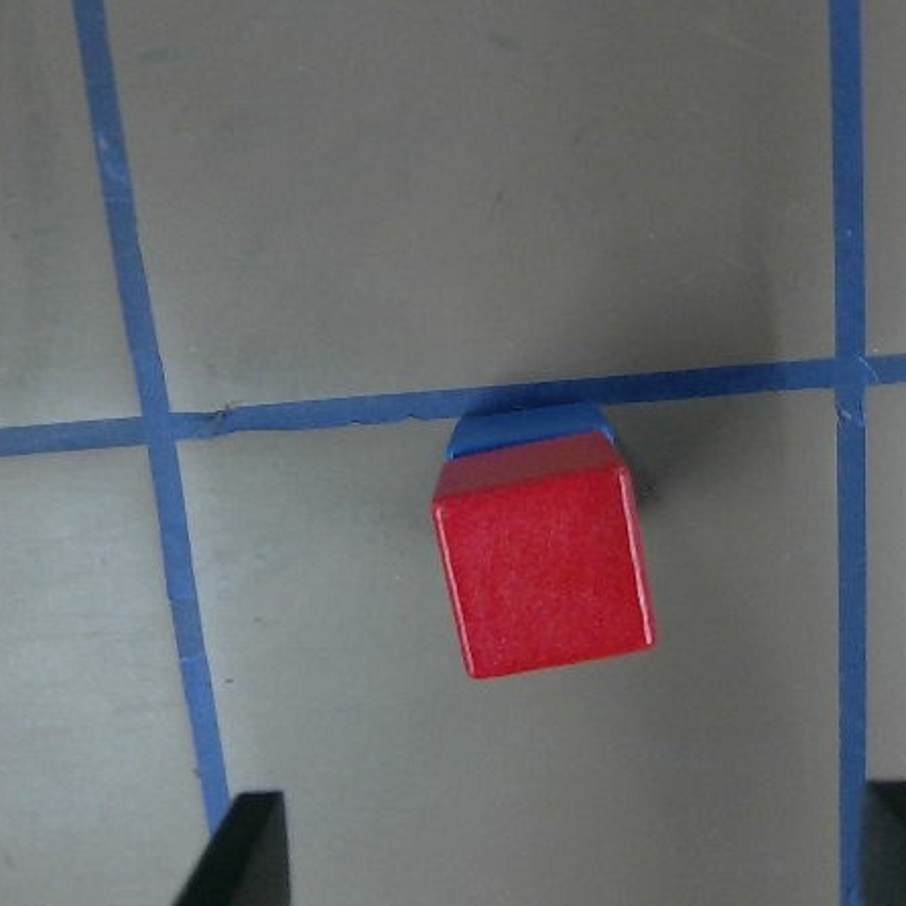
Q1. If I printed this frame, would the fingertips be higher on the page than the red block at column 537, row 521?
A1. Nope.

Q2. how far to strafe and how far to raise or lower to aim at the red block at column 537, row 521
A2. To center the red block at column 537, row 521 on the tool axis, the gripper moves 0.2 cm to the left and 3.6 cm up.

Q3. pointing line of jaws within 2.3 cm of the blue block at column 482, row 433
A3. Nope.

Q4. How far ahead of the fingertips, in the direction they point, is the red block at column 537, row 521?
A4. Projected onto the approach axis, the distance from the fingertips to the red block at column 537, row 521 comes to 7.6 cm.

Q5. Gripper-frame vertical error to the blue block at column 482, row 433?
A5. The TCP, moving up or down in the gripper's frame to center on the blue block at column 482, row 433, needs to go 5.3 cm up.

